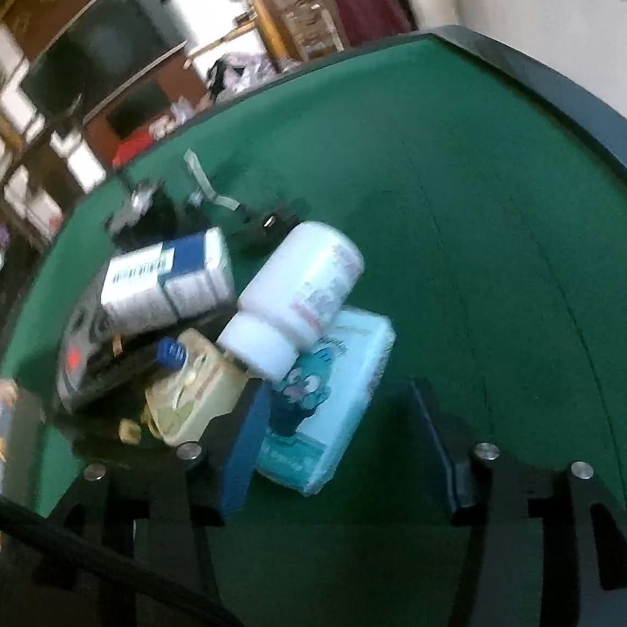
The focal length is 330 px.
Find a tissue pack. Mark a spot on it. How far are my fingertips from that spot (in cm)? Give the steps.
Where the fingertips would meet: at (339, 396), depth ≈ 12.9 cm
Tissue pack: at (329, 403), depth ≈ 12.0 cm
Forward = object depth − fingertip depth = 12.0 − 12.9 = -0.9 cm
Right of the fingertips ≈ -0.4 cm
Down from the fingertips ≈ 0.0 cm
Total distance = √(forward² + right² + down²) = √((-0.9)² + (-0.4)² + 0.0²) = 1.0 cm
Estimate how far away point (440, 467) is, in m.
0.076
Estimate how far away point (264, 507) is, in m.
0.115
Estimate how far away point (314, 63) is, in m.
0.429
